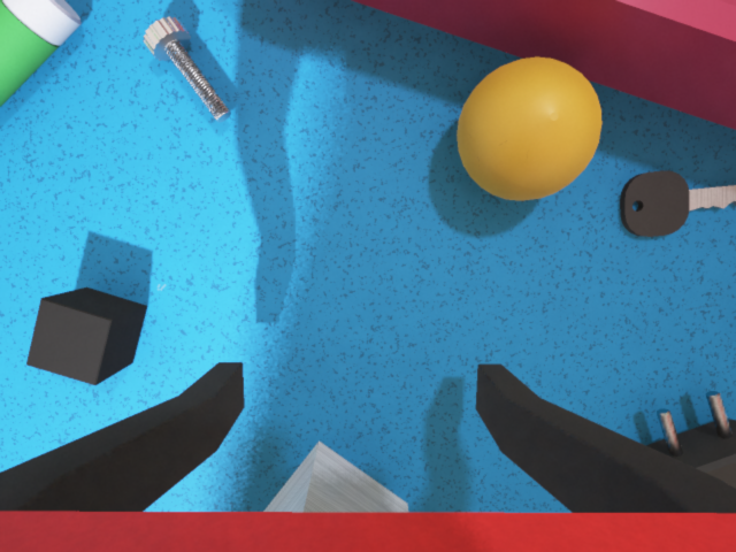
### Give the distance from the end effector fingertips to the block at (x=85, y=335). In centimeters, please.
roughly 9.3 cm

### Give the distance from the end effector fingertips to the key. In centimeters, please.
roughly 13.0 cm

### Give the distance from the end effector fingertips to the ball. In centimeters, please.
roughly 9.3 cm

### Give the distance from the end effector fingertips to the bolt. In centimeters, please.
roughly 13.0 cm

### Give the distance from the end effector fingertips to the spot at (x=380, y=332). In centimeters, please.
roughly 3.0 cm

